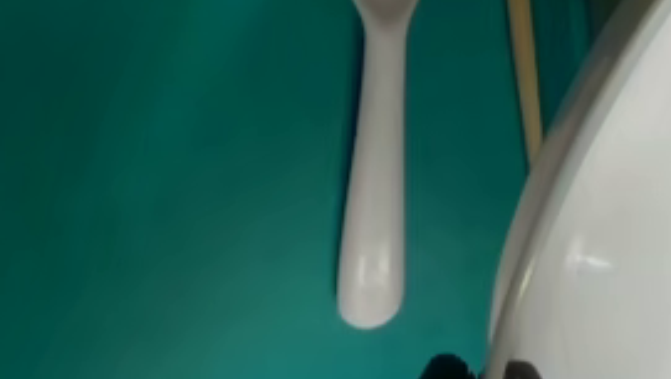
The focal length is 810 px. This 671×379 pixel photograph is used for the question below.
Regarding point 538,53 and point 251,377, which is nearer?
point 538,53

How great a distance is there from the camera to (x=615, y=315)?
0.105m

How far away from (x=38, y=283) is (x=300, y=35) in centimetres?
10.7

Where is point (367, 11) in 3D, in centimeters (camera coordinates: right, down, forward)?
(1.0, -5.2, 23.5)

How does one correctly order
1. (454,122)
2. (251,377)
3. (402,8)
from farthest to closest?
(251,377) > (454,122) > (402,8)

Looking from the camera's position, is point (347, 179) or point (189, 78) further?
point (347, 179)

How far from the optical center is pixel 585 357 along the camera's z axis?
0.106 metres

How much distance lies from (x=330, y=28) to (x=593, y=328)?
155mm

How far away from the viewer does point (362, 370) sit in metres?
0.292

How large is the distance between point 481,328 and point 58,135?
154mm

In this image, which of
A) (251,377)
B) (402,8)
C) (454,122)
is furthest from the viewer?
(251,377)

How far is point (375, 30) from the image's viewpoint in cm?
23.8

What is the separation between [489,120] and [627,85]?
17.2 centimetres

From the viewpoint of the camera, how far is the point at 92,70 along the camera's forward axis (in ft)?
0.774

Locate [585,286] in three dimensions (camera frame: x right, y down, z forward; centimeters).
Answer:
(3.2, 1.3, 10.1)

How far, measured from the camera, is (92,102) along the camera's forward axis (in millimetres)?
240

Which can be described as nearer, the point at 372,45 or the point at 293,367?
the point at 372,45

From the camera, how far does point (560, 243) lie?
9.6 centimetres

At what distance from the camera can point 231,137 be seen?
250mm

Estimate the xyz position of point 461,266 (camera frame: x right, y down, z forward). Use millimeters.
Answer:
(45, 27, 282)

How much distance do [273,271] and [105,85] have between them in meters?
0.078

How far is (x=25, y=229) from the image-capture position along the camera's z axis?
0.827ft

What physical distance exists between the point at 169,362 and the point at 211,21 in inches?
4.45
